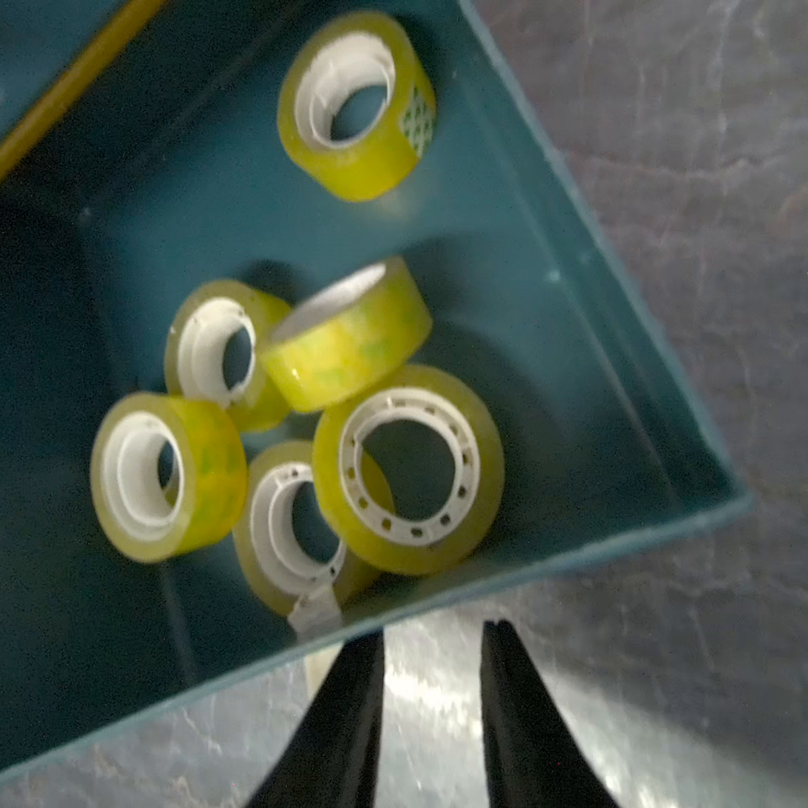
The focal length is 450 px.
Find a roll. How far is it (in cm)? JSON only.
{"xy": [152, 528], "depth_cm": 13.2}
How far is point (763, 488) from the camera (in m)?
0.107
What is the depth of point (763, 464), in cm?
10.7
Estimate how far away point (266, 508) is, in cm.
14.1
